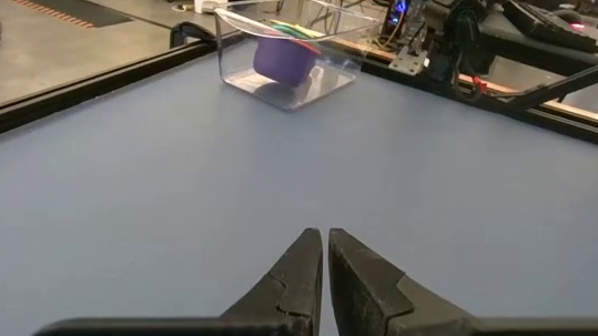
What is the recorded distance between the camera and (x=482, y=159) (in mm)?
470

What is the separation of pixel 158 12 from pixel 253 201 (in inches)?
153.74

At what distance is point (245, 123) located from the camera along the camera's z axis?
0.436 meters

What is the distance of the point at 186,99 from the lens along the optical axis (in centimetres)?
46.1

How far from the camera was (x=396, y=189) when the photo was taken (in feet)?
1.240

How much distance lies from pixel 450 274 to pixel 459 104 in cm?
40.6

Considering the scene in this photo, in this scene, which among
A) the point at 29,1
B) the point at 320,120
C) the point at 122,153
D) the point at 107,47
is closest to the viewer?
the point at 122,153

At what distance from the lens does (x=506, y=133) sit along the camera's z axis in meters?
0.549

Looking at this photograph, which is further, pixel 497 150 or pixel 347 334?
pixel 497 150

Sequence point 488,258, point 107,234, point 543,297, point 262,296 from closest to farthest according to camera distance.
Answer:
point 262,296 → point 107,234 → point 543,297 → point 488,258

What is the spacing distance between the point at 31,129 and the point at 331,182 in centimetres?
30.4

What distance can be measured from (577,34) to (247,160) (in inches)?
35.79

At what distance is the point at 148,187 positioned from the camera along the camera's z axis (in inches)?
12.26

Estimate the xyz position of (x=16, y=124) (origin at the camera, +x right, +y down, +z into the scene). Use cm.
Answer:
(-28.0, -4.3, 34.8)

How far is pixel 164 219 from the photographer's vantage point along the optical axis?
0.285 meters

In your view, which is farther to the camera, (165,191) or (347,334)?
(165,191)

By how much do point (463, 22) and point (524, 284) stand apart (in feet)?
1.427

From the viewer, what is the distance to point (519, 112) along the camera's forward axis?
603 millimetres

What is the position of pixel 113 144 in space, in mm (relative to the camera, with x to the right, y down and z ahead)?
(-185, -23, 355)

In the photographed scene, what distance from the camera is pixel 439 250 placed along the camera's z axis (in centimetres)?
31.3

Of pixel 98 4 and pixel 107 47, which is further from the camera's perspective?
pixel 98 4

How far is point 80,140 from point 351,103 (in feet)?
1.163

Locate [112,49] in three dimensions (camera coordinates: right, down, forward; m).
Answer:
(-1.400, -0.890, 2.686)
